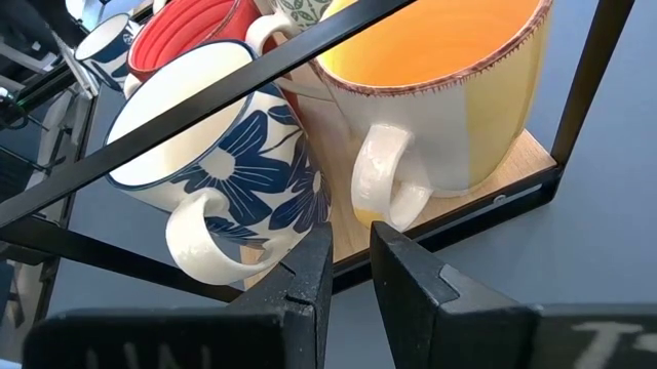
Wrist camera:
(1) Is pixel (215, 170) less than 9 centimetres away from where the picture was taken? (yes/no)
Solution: No
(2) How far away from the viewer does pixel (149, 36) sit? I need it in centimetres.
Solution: 22.0
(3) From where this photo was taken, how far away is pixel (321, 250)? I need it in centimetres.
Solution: 8.2
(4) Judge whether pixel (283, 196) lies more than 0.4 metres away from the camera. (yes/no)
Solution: No
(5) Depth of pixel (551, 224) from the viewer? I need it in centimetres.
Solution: 22.0
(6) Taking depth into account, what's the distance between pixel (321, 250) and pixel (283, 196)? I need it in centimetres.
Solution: 9.1
